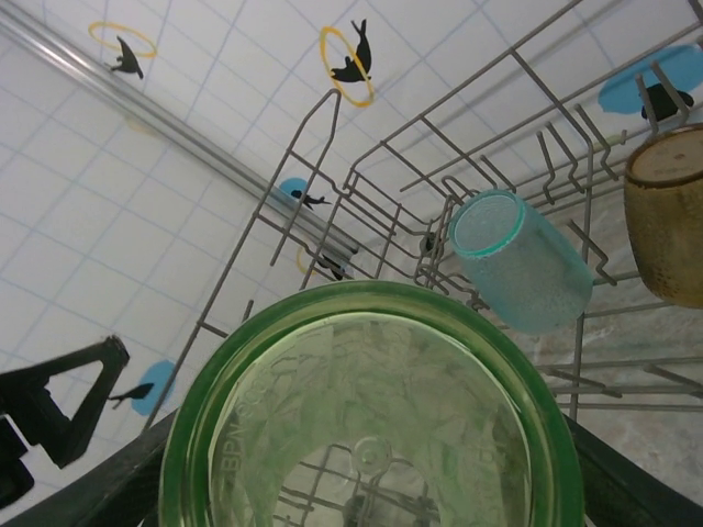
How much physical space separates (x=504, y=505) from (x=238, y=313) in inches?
27.69

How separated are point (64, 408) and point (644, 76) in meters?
0.786

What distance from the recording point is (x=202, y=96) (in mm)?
644

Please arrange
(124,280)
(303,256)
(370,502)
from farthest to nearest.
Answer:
(303,256), (124,280), (370,502)

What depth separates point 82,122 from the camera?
2.159 feet

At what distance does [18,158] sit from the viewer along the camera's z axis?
0.603m

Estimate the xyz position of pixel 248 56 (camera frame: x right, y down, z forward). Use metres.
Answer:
(-0.138, -0.267, 0.549)

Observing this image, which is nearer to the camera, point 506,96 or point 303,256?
point 506,96

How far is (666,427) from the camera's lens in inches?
10.55

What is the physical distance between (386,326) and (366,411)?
0.056 ft

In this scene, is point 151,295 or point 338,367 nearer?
point 338,367

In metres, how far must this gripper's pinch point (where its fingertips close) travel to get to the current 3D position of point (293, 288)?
0.720

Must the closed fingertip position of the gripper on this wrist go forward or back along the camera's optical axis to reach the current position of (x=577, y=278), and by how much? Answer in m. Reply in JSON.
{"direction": "forward", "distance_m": 0.204}

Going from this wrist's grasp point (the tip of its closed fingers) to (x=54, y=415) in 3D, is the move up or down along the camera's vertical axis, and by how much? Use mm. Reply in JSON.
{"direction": "down", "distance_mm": 56}

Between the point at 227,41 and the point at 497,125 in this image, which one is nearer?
the point at 497,125

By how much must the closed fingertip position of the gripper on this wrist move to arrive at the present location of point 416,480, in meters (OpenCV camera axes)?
(0.010, 0.007, -0.013)

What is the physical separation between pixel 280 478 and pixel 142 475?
0.024m

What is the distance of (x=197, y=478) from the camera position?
0.073 metres

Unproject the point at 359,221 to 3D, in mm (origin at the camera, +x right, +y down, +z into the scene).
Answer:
(7, -77, 777)

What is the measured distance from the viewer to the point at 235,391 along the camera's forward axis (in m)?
0.080

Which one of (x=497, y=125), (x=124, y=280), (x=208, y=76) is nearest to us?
(x=497, y=125)

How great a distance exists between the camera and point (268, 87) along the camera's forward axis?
583 mm

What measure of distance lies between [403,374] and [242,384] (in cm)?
3.1

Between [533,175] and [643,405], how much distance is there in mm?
331

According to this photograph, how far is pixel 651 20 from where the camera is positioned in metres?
0.359

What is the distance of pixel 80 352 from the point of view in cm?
25.2

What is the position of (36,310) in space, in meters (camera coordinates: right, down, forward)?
(-0.437, 0.063, 0.583)
